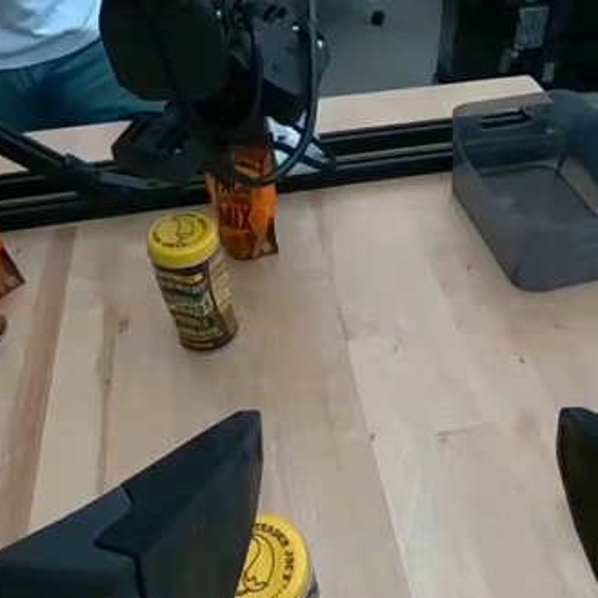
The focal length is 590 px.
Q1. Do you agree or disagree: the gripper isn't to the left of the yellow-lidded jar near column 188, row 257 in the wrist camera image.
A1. agree

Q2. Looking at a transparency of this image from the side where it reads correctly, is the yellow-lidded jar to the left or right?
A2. left

